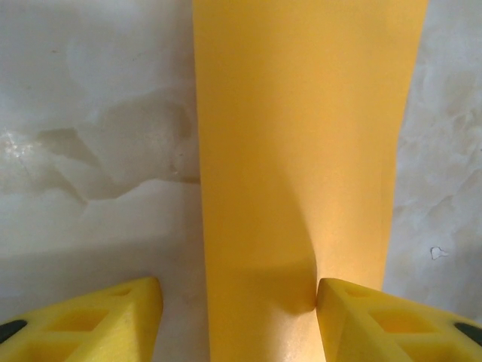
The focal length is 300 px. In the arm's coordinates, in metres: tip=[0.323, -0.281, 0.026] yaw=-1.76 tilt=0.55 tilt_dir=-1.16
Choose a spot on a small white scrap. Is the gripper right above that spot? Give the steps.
Small white scrap: pixel (437, 252)
Where the gripper would land: (237, 290)
Gap right in the picture: about 0.122 m
Gap up in the picture: about -0.011 m (measured in the arm's xy plane; from this camera angle, the point appears above the landing spot)
Picture right, in the arm's axes = (cos(yaw), sin(yaw)) = (cos(-1.76), sin(-1.76)) = (-0.188, -0.982)
Picture up, in the arm's axes = (-sin(yaw), cos(yaw)) = (0.982, -0.188)
Move = gap right * picture right + gap up * picture up = 0.122 * (-0.188, -0.982) + (-0.011) * (0.982, -0.188) = (-0.034, -0.118) m
Target = tip + move = (0.323, -0.281) + (-0.034, -0.118) = (0.289, -0.399) m
Length of the move = sqrt((-0.034)^2 + (-0.118)^2) = 0.123 m
Lined up (within 0.02 m)? 0.123 >= 0.02, so no
